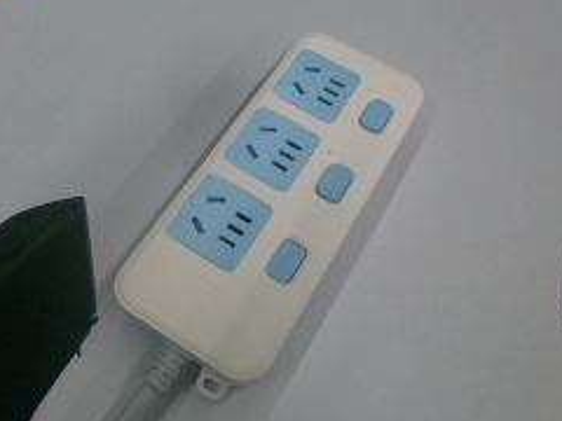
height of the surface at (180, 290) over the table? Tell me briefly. Relative to the table, the height of the surface at (180, 290) is 3.0 cm.
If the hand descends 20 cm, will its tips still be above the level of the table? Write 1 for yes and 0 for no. 0.
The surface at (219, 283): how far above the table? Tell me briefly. Relative to the table, the height of the surface at (219, 283) is 3.0 cm.
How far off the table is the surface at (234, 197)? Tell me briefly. Relative to the table, the height of the surface at (234, 197) is 3.1 cm.
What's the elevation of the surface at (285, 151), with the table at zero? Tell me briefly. Relative to the table, the height of the surface at (285, 151) is 3.0 cm.
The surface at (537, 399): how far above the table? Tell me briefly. Measured up from the table, the surface at (537, 399) is at 0.0 cm.
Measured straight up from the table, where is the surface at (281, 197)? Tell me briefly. The surface at (281, 197) is 3.0 cm above the table.
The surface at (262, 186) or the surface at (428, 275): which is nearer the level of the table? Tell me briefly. Of the surface at (262, 186) and the surface at (428, 275), the surface at (428, 275) is lower.
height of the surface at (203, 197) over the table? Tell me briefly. Relative to the table, the height of the surface at (203, 197) is 3.0 cm.
